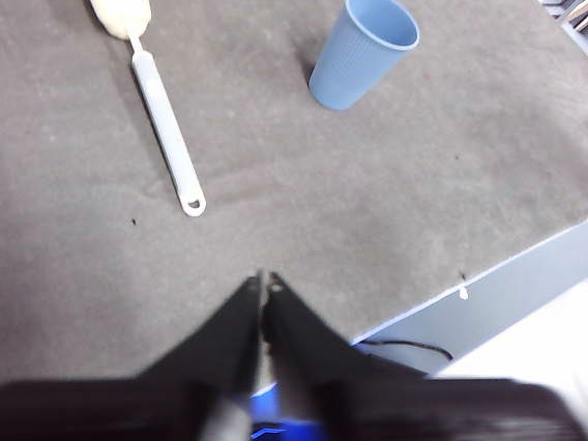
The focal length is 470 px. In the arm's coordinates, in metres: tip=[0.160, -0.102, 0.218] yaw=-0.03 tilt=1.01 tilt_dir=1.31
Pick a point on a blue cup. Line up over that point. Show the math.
Blue cup: pixel (363, 41)
Where the gripper would land: (148, 421)
Gap right in the image ≈ 0.142 m
Gap up in the image ≈ 0.315 m
Image right, in the arm's axes = (cos(yaw), sin(yaw)) = (cos(-0.03), sin(-0.03)) = (1.000, -0.030)
Image up, in the arm's axes = (-sin(yaw), cos(yaw)) = (0.030, 1.000)
Move = gap right × image right + gap up × image up = 0.142 × (1.000, -0.030) + 0.315 × (0.030, 1.000) = (0.151, 0.311) m
Target = tip + move = (0.160, -0.102) + (0.151, 0.311) = (0.311, 0.209) m
Distance to move = √(0.151² + 0.311²) = 0.346 m
Lined up to begin with (within 0.02 m)? 0.346 ≥ 0.02, so no
